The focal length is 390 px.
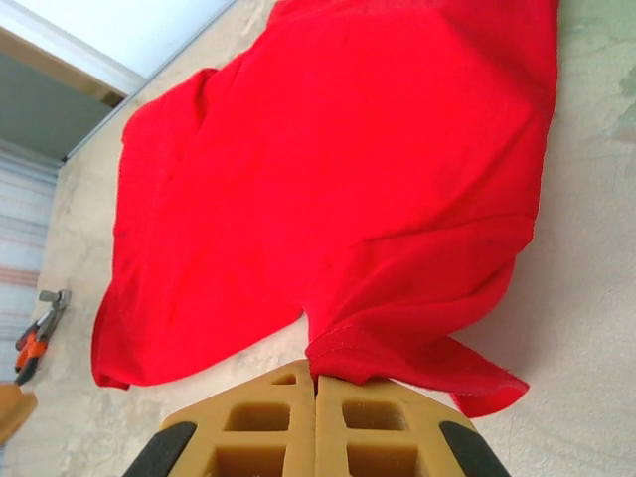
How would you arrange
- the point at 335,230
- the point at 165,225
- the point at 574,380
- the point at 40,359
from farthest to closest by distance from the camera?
1. the point at 40,359
2. the point at 165,225
3. the point at 335,230
4. the point at 574,380

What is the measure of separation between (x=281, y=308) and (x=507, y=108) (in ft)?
0.714

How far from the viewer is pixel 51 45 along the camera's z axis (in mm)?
674

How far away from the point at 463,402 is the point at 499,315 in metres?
0.057

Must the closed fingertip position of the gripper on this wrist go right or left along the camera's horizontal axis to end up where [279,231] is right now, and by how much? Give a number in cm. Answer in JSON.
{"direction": "left", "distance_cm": 3.2}

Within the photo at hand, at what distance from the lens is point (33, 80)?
2.380ft

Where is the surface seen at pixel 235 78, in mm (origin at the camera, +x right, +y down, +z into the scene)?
(-87, -171, 421)

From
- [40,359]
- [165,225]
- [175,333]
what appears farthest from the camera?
[40,359]

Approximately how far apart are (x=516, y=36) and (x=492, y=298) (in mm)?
167

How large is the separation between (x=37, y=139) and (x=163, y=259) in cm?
63.3

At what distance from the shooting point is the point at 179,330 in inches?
15.50

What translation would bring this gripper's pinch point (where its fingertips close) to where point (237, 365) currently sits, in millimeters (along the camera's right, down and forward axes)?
(-71, 82, 256)

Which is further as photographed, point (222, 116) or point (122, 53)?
point (122, 53)

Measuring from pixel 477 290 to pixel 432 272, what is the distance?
0.026 meters

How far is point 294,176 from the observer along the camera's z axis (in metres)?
0.339

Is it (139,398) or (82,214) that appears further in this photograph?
(82,214)

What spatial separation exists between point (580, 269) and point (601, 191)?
0.045 meters

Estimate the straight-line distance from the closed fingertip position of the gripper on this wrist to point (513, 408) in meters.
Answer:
0.170

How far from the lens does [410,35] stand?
11.04 inches

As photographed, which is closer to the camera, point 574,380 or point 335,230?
point 574,380

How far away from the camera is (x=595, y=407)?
7.48 inches

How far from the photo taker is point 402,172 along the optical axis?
0.271 metres

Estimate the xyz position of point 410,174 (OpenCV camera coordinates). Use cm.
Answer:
(6.5, -4.2, 26.6)

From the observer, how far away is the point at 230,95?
405 millimetres

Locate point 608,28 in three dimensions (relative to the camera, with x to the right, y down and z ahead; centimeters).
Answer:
(17.3, -12.3, 23.0)

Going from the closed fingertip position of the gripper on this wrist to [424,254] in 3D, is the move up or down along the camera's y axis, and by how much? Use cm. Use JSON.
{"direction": "up", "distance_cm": 2.2}

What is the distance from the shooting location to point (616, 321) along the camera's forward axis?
19.3cm
